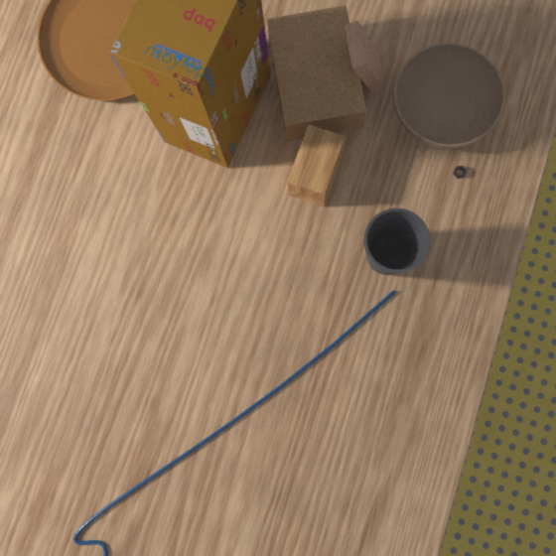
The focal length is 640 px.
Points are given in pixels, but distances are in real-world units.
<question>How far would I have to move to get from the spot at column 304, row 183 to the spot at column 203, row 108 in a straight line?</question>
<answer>~15.1 centimeters</answer>
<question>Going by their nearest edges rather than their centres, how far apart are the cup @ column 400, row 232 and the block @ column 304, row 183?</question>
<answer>~6.1 centimeters</answer>
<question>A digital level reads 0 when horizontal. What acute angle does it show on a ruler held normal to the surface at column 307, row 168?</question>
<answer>~90°</answer>
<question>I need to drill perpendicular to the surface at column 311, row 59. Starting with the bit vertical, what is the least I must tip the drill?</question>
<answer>~0°</answer>
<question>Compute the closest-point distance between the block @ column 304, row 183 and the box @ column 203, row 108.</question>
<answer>~7.4 centimeters</answer>
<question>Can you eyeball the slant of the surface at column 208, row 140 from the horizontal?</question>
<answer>~90°</answer>
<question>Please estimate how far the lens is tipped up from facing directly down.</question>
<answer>~9°</answer>
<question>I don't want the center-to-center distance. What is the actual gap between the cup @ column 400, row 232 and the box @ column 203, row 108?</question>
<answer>~17.7 centimeters</answer>
